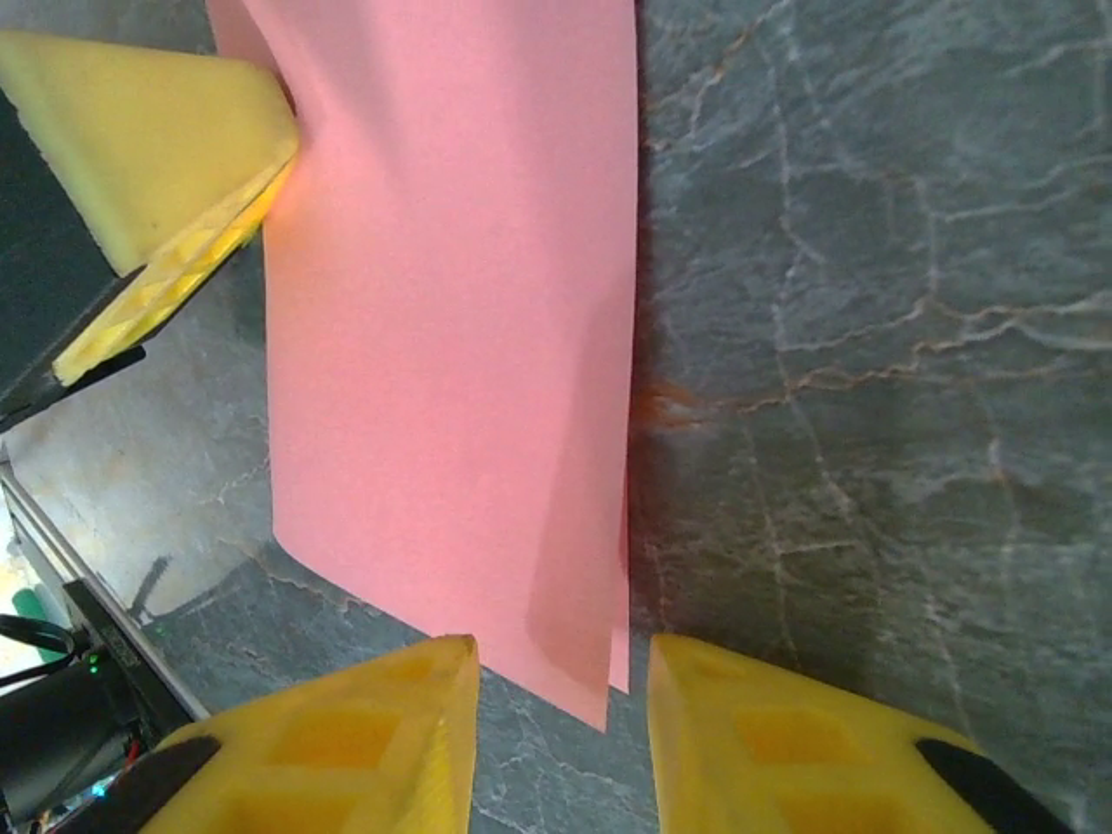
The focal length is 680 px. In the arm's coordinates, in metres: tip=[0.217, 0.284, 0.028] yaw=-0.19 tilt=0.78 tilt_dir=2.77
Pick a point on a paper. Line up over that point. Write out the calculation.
Paper: at (454, 221)
Going straight down, the gripper lands at: (616, 631)
Offset right in the image ≈ -0.033 m
Offset up in the image ≈ 0.058 m
Image right, in the arm's axes = (cos(yaw), sin(yaw)) = (cos(-0.19), sin(-0.19)) = (0.982, -0.189)
Image up, in the arm's axes = (-sin(yaw), cos(yaw)) = (0.189, 0.982)
Move = offset right × image right + offset up × image up = -0.033 × (0.982, -0.189) + 0.058 × (0.189, 0.982) = (-0.021, 0.063) m
Goal = tip + move = (0.217, 0.284) + (-0.021, 0.063) = (0.196, 0.347) m
Distance to move = √((-0.021)² + 0.063²) = 0.066 m
Lined up already (within 0.02 m)? 0.066 ≥ 0.02, so no
